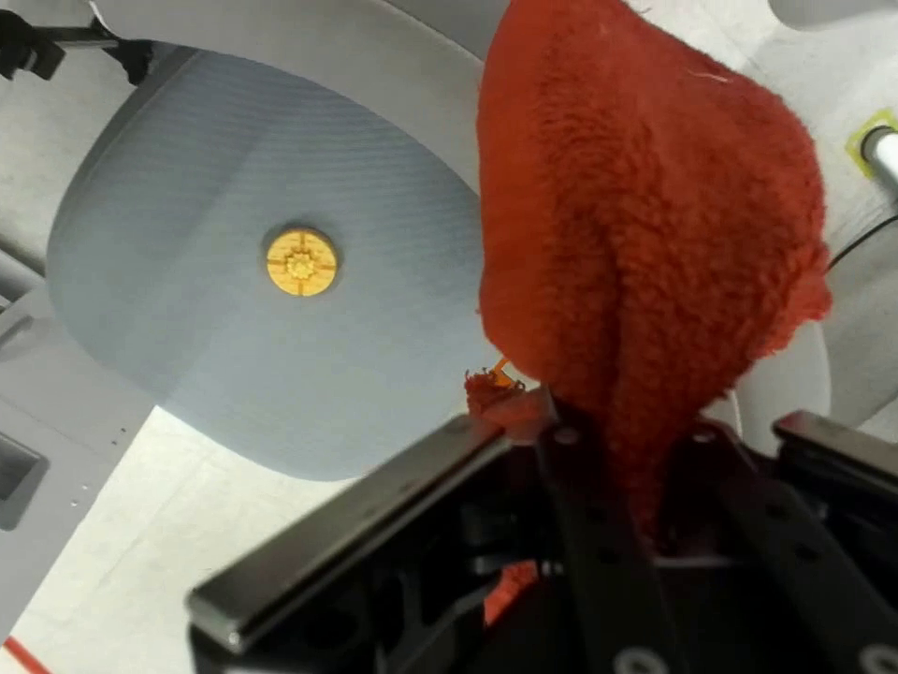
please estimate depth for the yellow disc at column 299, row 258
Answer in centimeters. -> ~71 centimeters.
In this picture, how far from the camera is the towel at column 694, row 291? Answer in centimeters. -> ~13 centimeters.
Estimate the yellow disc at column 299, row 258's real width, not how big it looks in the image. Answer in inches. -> ~3 inches.
